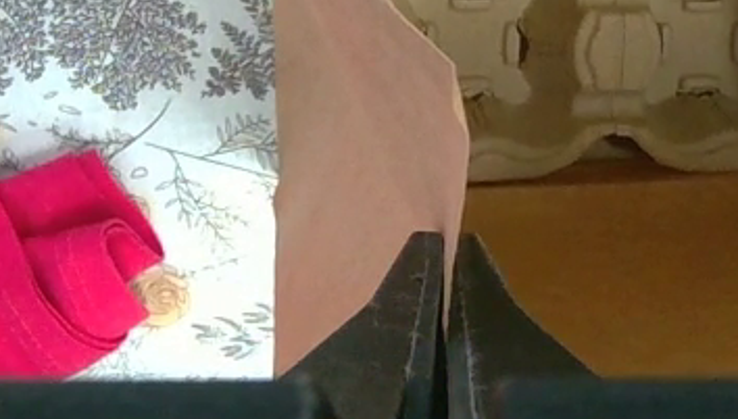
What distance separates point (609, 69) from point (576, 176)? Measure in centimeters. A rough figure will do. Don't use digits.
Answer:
five centimetres
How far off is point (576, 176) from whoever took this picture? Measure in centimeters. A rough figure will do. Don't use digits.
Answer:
thirty-nine centimetres
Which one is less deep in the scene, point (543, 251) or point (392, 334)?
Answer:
point (392, 334)
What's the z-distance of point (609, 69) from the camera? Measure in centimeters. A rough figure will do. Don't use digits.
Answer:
thirty-nine centimetres
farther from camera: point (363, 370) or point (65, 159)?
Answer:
point (65, 159)
